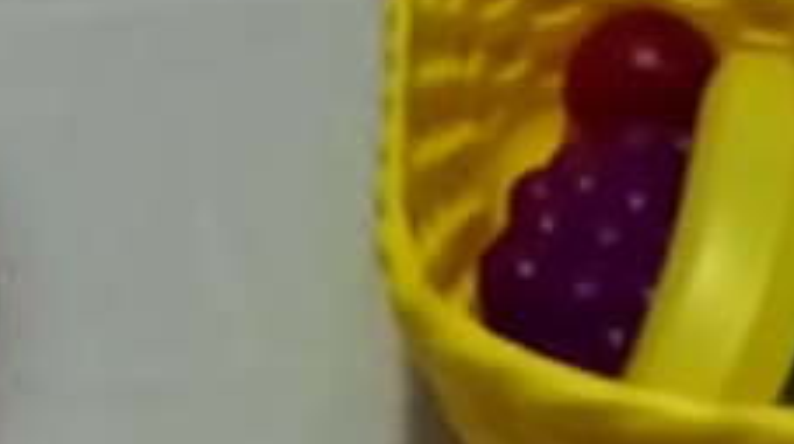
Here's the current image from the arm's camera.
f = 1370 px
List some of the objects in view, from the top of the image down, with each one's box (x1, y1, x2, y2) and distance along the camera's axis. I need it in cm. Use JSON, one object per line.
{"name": "red ball", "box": [563, 7, 717, 136], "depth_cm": 38.4}
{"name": "purple toy grapes", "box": [479, 126, 689, 374], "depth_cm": 32.3}

